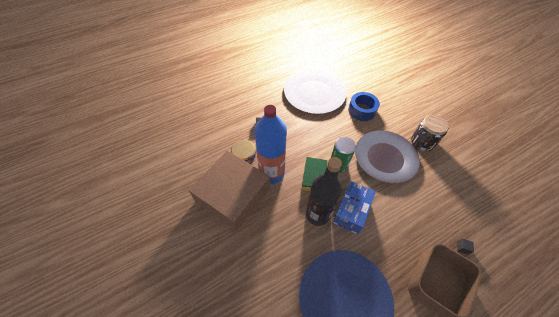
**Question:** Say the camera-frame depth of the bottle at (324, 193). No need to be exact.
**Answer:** Depth: 68 centimeters.

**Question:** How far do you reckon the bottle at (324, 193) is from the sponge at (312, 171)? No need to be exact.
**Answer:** Around 23 centimeters, point to point.

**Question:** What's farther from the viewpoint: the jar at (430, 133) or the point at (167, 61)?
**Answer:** The point at (167, 61) sits farther back.

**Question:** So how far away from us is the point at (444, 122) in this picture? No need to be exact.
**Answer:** The depth is 94 centimeters.

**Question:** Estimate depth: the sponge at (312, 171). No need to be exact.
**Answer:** I'd estimate 91 centimeters.

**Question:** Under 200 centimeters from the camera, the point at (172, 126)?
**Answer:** Yes

